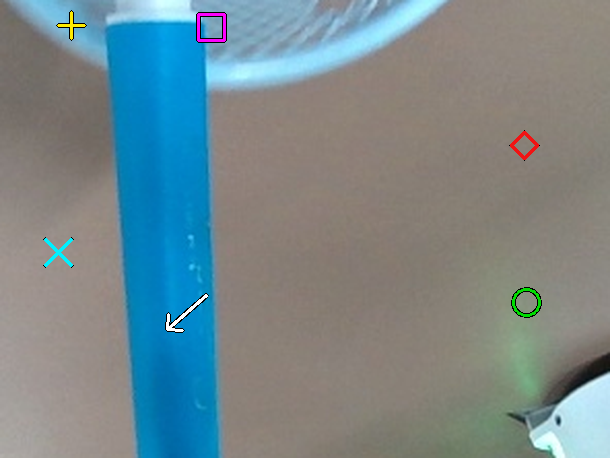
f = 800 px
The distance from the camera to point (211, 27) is 15.3 centimetres.
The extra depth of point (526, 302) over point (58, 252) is 11.7 centimetres.
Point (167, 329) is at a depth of 12.4 centimetres.
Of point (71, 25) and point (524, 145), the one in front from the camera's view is point (71, 25).
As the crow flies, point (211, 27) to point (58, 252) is 21.2 centimetres.
